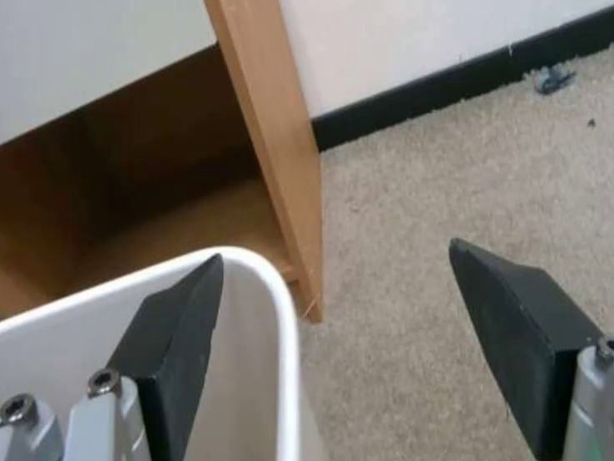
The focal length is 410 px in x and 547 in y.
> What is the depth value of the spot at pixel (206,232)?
Approximately 599 millimeters.
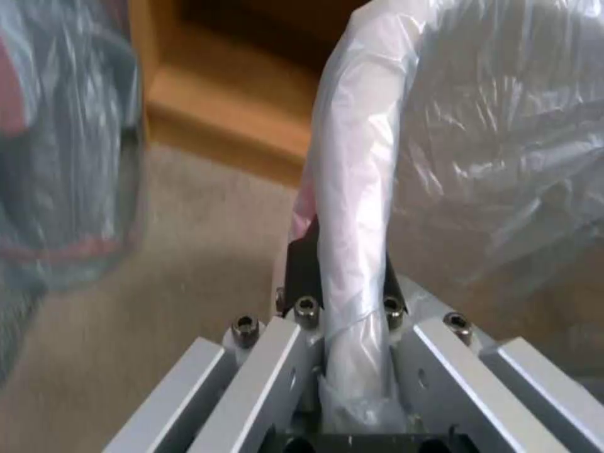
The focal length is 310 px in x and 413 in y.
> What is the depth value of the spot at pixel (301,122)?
Approximately 511 millimeters.
